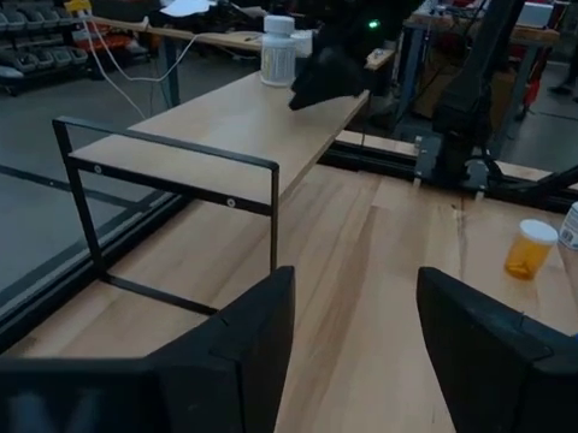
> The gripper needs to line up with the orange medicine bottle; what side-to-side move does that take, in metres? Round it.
Should be 0.23 meters right.
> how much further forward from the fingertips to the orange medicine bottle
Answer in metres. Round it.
About 0.33 meters along the axis.
